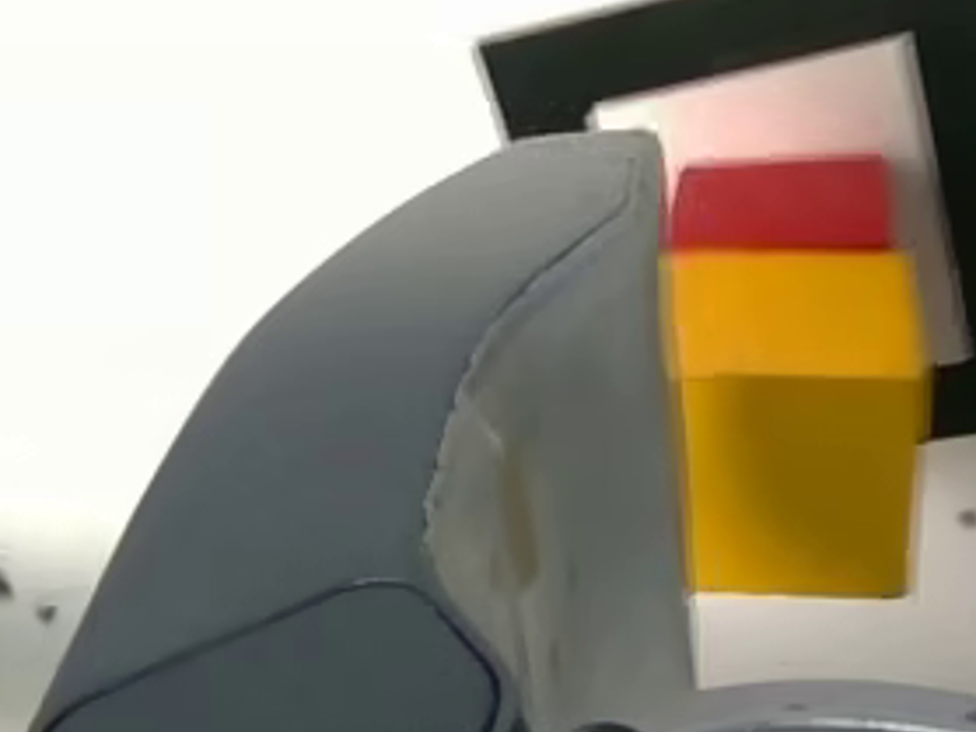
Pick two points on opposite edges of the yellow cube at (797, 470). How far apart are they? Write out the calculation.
True size: about 5.4 cm
Edge pixels: (797, 253), (797, 593)
Apparent size = 593 - 253 = 340 px
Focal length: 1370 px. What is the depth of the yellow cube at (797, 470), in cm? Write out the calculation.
Depth = focal length * true size / apparent size = 1370 * 5.4 / 340 = 21.8 cm
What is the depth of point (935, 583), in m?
0.307
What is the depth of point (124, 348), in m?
0.303
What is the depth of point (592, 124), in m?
0.267
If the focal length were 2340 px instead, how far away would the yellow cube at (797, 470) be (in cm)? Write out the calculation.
Depth = focal length * true size / apparent size = 2340 * 5.4 / 340 = 37.2 cm
